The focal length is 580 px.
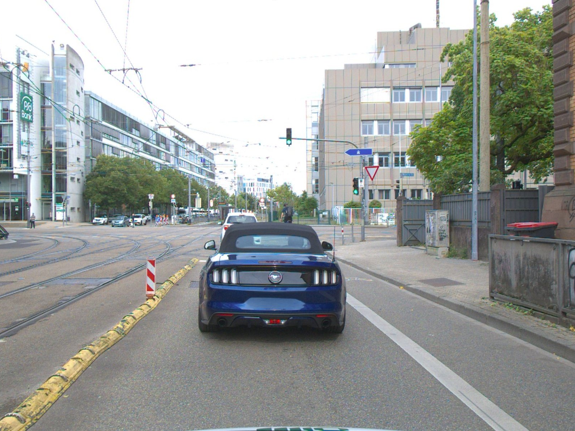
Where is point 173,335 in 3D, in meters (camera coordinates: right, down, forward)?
(-1.45, 1.46, 7.34)

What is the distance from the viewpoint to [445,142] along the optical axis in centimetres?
2627

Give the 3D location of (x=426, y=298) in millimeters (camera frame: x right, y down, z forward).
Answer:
(2603, 1485, 10981)

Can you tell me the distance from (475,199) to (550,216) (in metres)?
3.54

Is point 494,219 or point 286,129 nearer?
point 494,219

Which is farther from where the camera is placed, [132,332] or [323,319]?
[132,332]

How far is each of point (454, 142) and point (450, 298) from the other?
1752 centimetres

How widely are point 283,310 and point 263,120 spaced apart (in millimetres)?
21593

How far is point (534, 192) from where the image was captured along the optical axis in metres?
14.9

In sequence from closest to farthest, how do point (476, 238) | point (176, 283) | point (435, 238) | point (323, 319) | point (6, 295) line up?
point (323, 319) < point (6, 295) < point (176, 283) < point (476, 238) < point (435, 238)

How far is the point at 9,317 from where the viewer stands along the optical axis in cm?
852

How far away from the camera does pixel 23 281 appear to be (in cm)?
1291

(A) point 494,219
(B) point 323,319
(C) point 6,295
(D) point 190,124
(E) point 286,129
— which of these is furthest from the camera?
(E) point 286,129

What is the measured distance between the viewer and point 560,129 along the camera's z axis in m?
12.6

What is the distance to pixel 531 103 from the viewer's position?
80.9 ft

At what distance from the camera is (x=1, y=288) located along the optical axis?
11.8 meters

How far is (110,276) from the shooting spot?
1403cm

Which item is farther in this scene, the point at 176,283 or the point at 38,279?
the point at 38,279

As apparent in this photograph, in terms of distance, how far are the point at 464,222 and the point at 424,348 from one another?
1144cm

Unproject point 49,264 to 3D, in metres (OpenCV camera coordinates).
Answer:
(-7.43, 1.44, 17.88)

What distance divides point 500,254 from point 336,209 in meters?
67.0

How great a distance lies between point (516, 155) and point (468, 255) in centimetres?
1244

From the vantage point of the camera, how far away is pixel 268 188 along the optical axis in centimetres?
7787
